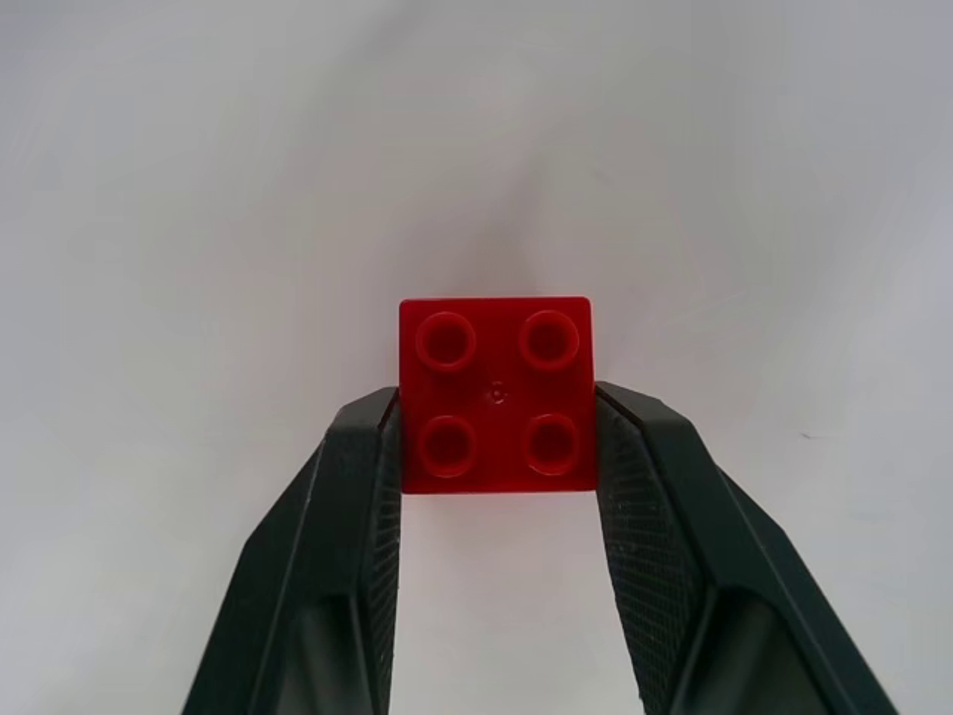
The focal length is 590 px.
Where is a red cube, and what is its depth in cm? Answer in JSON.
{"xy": [498, 386], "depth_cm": 9.1}
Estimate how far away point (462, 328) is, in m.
0.090
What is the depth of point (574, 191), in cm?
14.5
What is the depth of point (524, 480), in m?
0.090
